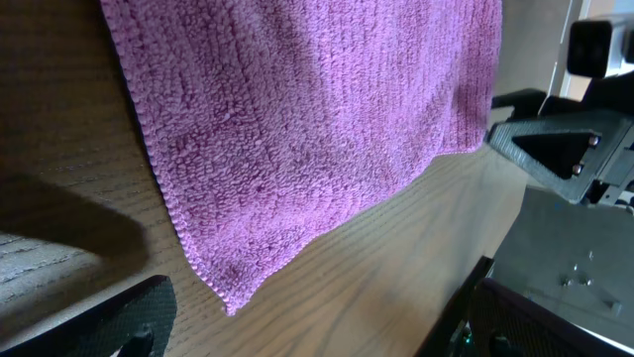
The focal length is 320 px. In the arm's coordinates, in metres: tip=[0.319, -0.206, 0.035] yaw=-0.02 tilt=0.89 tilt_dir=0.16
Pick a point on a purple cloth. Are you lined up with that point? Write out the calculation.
Purple cloth: at (304, 97)
Where the gripper would land if lowered vertically: (231, 246)
Error right in the picture: about 0.042 m
Error up in the picture: about 0.051 m
Picture right, in the arm's axes = (cos(yaw), sin(yaw)) = (cos(-0.02), sin(-0.02)) = (1.000, -0.020)
Picture up, in the arm's axes = (-sin(yaw), cos(yaw)) = (0.020, 1.000)
Move = error right * picture right + error up * picture up = 0.042 * (1.000, -0.020) + 0.051 * (0.020, 1.000) = (0.043, 0.050) m
New position = tip + move = (0.319, -0.206) + (0.043, 0.050) = (0.362, -0.156) m
Distance to move = sqrt(0.043^2 + 0.050^2) = 0.066 m
Lined up (within 0.02 m)? 0.066 >= 0.02, so no
